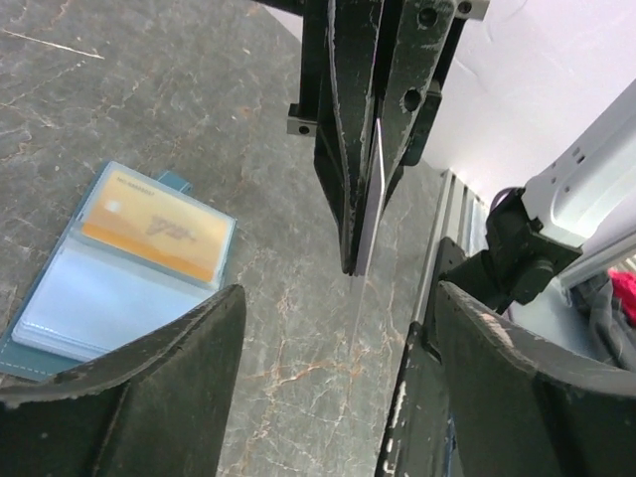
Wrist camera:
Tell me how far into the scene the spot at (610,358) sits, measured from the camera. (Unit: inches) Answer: Depth: 25.6 in.
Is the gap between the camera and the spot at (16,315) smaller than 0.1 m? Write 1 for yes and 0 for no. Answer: 0
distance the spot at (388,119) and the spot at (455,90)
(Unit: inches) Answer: Around 21.0 in.
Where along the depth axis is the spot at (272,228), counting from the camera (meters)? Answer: Its depth is about 0.383 m.
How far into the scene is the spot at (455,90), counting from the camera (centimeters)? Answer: Around 65.5 cm.
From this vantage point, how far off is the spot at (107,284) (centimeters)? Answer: Approximately 25.5 cm.
